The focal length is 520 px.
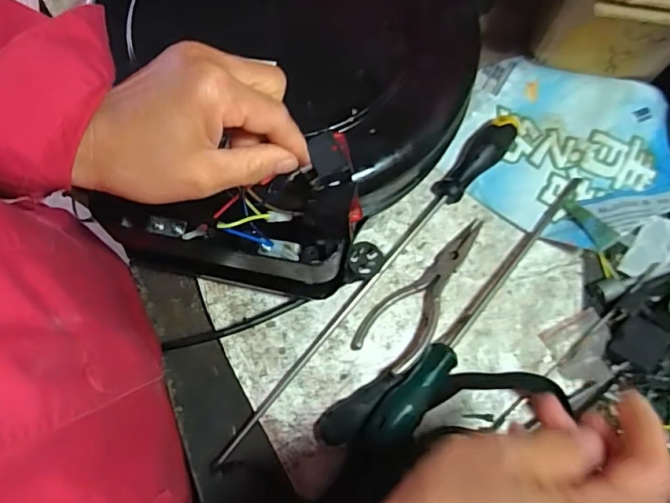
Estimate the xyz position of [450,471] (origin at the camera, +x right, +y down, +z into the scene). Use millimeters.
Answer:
(50, 96, 249)

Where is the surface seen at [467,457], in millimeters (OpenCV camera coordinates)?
(57, 91, 251)

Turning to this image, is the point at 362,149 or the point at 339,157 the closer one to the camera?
the point at 339,157

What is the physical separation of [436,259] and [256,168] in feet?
0.78

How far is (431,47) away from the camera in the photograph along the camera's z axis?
1.357 feet

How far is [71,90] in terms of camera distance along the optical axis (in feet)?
0.81

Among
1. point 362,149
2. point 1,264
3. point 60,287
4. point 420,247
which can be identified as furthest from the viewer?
point 420,247

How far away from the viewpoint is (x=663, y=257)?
47.5 centimetres

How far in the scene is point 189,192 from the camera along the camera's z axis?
0.27 m

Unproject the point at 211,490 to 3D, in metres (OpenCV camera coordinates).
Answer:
(-0.097, 0.184, 0.417)

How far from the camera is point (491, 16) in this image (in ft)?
1.75

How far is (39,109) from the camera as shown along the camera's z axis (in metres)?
0.24

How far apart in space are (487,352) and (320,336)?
13.8 centimetres

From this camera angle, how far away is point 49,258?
0.890 feet

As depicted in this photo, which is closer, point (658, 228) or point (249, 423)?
point (249, 423)

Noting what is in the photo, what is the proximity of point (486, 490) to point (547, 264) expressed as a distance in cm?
27.6

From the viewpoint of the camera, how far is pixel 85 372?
0.862ft

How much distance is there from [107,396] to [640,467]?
0.25 m

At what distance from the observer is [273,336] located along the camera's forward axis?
44.9 centimetres

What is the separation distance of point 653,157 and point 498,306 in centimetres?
18.9

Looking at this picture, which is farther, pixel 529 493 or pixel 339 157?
pixel 339 157

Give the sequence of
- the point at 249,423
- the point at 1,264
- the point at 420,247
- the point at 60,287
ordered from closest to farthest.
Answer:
the point at 1,264 < the point at 60,287 < the point at 249,423 < the point at 420,247

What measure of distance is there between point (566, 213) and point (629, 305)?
3.38 inches
